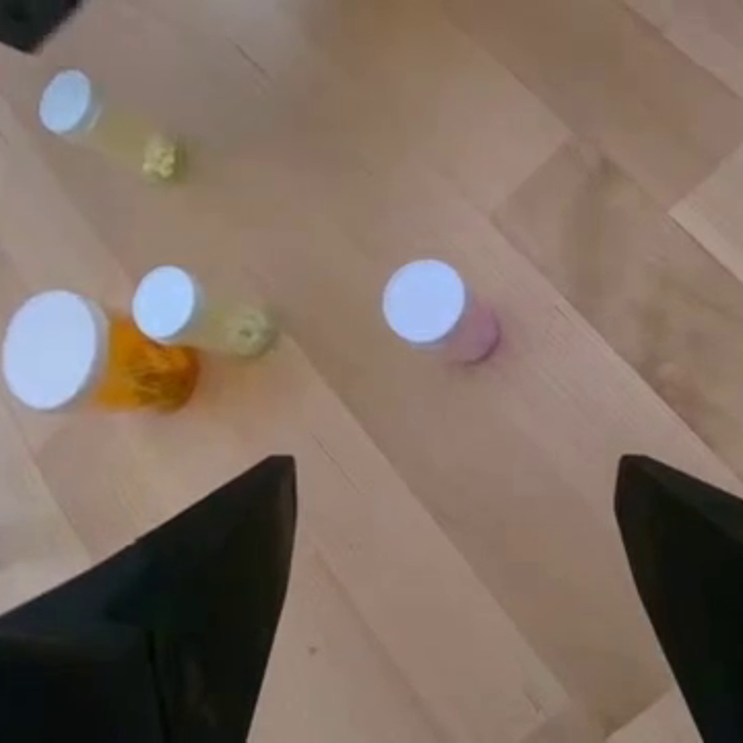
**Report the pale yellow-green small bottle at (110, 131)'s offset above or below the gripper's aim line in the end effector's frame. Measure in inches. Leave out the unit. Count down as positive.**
-2.0

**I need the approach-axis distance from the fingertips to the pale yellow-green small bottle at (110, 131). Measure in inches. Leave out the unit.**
7.9

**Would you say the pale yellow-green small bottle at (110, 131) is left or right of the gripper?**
left

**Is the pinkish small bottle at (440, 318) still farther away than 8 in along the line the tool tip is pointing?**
No.

